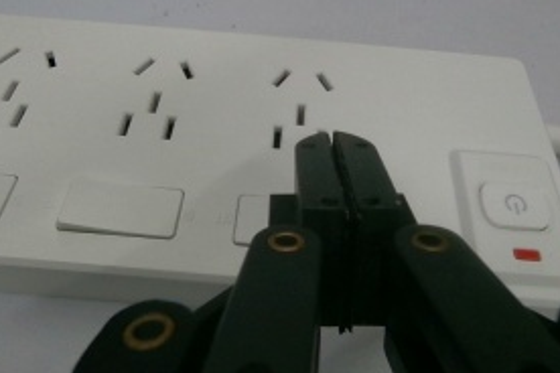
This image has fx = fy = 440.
Input: To wedge a folded napkin into the gap between the power strip and the power button seen at (514, 201), which side of the power strip should it go against, from the camera's view: right or left?
Output: Right.
Input: If a marble started at the power strip and rolled straight toward the left edge of the photo, would it cross the photo's centre line?
Output: No.
